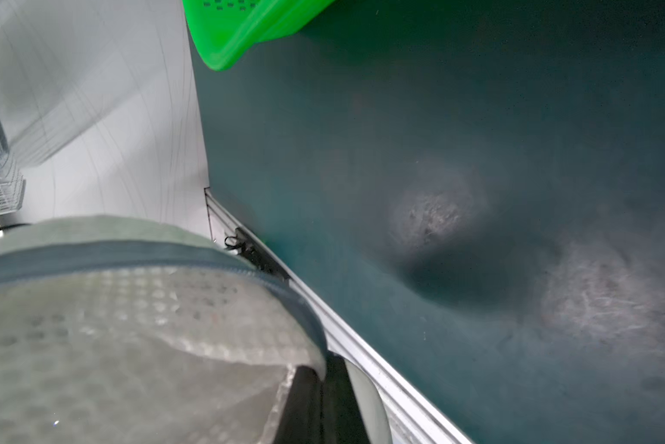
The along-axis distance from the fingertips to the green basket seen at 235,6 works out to 306 millimetres.
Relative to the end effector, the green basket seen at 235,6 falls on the left.
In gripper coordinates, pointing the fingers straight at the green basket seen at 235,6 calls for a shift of 91 millimetres left and 129 millimetres up.
